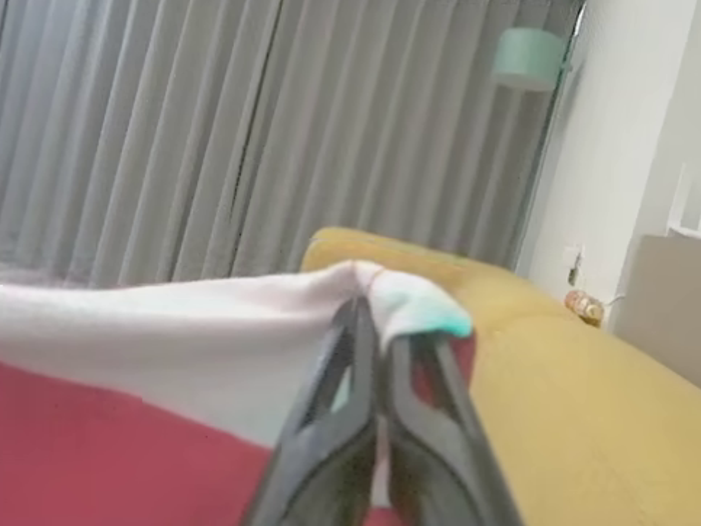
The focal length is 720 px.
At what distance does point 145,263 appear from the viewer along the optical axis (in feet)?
12.75

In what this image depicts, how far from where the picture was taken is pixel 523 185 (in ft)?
12.07

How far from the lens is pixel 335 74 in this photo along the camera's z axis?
12.226 feet

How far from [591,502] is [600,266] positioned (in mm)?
1474

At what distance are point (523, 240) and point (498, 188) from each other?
1.005 feet

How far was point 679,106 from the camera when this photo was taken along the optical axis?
1.64 meters

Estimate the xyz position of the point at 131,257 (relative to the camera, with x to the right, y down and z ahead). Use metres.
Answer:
(-1.179, -0.027, 3.890)

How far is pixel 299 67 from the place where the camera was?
374.2 centimetres

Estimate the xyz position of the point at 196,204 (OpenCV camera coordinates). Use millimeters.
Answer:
(-819, -314, 3843)

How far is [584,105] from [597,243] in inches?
39.79

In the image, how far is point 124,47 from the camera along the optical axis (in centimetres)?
382.7

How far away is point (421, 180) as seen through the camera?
372.6 centimetres

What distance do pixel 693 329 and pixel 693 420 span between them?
62.7cm

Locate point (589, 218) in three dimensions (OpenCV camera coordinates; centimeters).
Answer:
(74.7, -13.8, 220.3)

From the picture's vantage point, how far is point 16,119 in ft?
12.84

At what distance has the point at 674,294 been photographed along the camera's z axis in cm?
135.2

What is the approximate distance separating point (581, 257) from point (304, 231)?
1.88 meters

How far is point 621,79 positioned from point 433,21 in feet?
5.37
